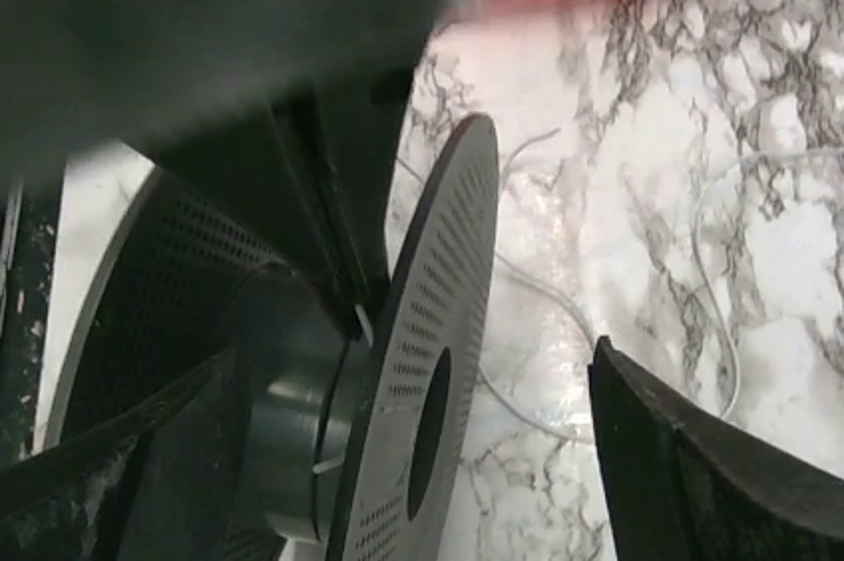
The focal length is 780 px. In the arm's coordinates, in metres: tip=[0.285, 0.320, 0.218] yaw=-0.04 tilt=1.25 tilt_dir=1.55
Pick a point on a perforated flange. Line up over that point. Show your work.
Perforated flange: at (409, 406)
Going straight down, the gripper lands at: (464, 483)
Gap right in the picture ~ -0.007 m
Gap up in the picture ~ 0.001 m
Picture right, in the arm's axes = (cos(yaw), sin(yaw)) = (cos(-0.04), sin(-0.04)) = (0.999, -0.040)
Picture up, in the arm's axes = (-sin(yaw), cos(yaw)) = (0.040, 0.999)
Move = gap right * picture right + gap up * picture up = -0.007 * (0.999, -0.040) + 0.001 * (0.040, 0.999) = (-0.007, 0.001) m
New position = tip + move = (0.285, 0.320) + (-0.007, 0.001) = (0.278, 0.321) m
Length of the move = sqrt((-0.007)**2 + 0.001**2) = 0.007 m
Lined up already (within 0.02 m)? 0.007 < 0.02, so yes
